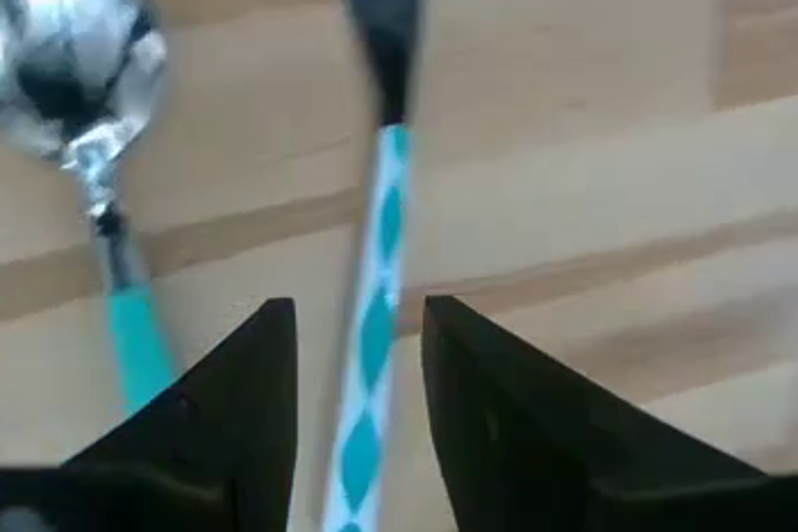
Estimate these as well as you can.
With a barrier placed midway between the spoon @ x=71, y=105 and the knife @ x=369, y=230, which side of it in the image, left or right, would the arm reach to grab the knife @ x=369, y=230? Return JSON.
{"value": "right"}

If the left half of the photo were blacked out, could you still see the spoon @ x=71, y=105? Return JSON.
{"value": "no"}

